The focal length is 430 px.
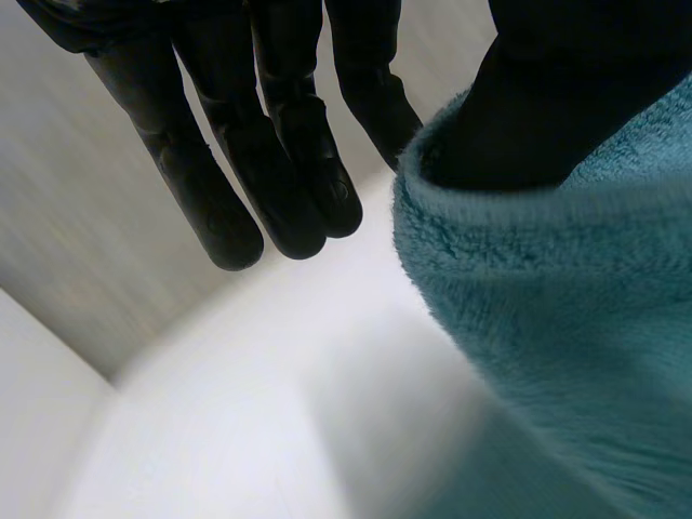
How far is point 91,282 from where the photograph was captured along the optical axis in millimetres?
591

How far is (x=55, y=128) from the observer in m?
0.53

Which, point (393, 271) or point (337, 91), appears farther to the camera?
point (337, 91)

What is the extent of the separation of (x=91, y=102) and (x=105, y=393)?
1.247 ft

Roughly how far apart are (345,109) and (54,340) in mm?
516

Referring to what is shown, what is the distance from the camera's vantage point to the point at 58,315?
0.59 meters

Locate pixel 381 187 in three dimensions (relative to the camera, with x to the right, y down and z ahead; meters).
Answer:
(0.047, -0.105, 0.588)

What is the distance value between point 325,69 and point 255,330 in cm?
39.0

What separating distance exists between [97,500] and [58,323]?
33.4 cm

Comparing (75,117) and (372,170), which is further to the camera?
(372,170)

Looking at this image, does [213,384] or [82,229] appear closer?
[213,384]

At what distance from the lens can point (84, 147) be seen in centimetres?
54.7

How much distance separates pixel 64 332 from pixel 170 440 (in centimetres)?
35.6

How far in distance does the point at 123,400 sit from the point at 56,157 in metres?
0.32

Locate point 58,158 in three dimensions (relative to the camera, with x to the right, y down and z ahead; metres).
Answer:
(-0.371, -0.135, 0.542)

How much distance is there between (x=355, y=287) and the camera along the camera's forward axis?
0.39 meters

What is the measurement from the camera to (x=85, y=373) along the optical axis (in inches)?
22.68

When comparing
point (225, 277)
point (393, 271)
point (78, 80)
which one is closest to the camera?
point (393, 271)

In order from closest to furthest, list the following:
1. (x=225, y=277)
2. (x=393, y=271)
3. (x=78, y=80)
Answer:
(x=393, y=271), (x=78, y=80), (x=225, y=277)

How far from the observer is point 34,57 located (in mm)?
508

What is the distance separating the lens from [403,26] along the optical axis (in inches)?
24.39

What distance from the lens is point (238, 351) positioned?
0.42m

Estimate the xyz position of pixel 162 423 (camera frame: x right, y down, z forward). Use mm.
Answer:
(-168, 146, 385)
